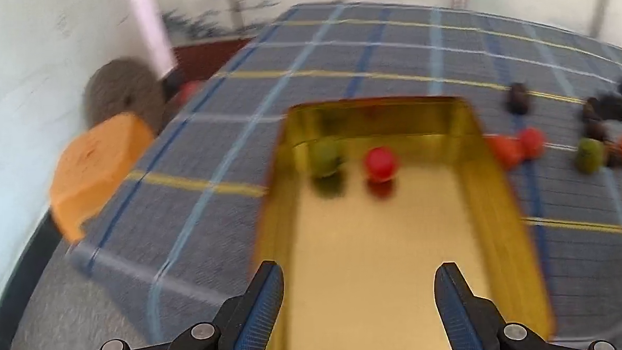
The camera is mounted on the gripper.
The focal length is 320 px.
The small orange located at (506, 148) is not as close as the red fruit located at (380, 162) to which side edge of the photo, right or left?
left

To approach the red fruit located at (380, 162) from the side away from the small orange located at (506, 148), do I come in from the left or right, in the camera view?
left

